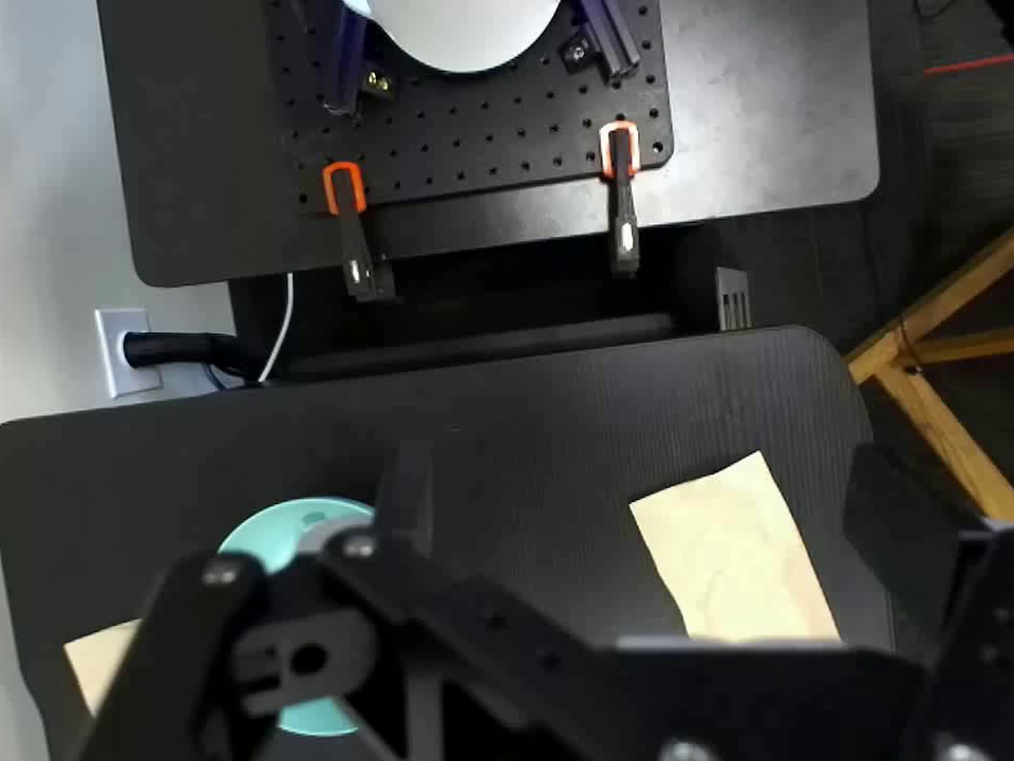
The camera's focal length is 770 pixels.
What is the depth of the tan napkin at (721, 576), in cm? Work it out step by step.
Physical size ≈ 10.5 cm
Edge pixels: (673, 596), (803, 543)
Size in the image = √((803 − 673)² + (596 − 543)²) = 140 px
Distance = focal length × physical size ÷ size in the image = 770 × 10.5 ÷ 140 = 57.8 cm
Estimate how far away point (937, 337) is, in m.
1.372
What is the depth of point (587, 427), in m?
0.588
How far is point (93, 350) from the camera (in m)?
1.029
